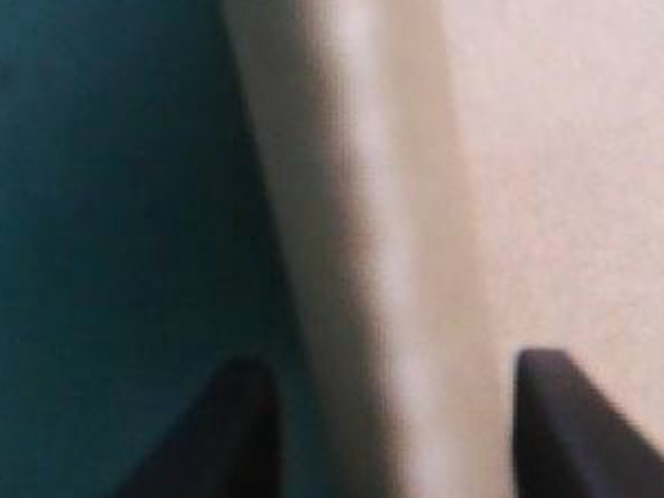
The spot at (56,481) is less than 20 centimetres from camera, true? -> yes
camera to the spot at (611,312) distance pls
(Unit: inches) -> 6.2 inches
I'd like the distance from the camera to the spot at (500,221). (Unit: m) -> 0.151 metres
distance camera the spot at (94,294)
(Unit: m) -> 0.149 metres
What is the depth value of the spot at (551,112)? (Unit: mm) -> 147 millimetres
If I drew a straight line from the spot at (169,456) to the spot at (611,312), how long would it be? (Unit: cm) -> 8.2 centimetres
